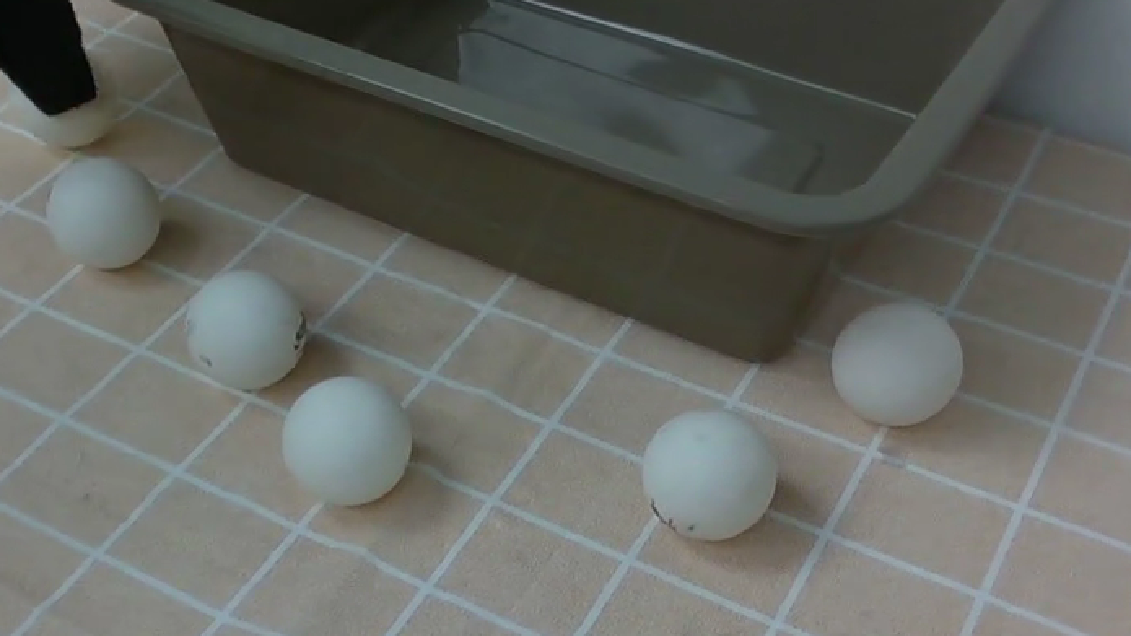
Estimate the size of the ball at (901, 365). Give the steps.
Real size ≈ 3.9 cm
Endpoints: (832, 365), (962, 365)
Size in the image = 962 - 832 = 130 px
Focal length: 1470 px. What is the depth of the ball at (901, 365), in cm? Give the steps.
Distance from the camera = focal length * real size / size in the image = 1470 * 3.9 / 130 = 44.1 cm
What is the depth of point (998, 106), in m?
0.611
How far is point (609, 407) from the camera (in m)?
0.493
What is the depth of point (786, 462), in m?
0.474
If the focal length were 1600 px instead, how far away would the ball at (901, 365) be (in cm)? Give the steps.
Distance from the camera = focal length * real size / size in the image = 1600 * 3.9 / 130 = 48.0 cm
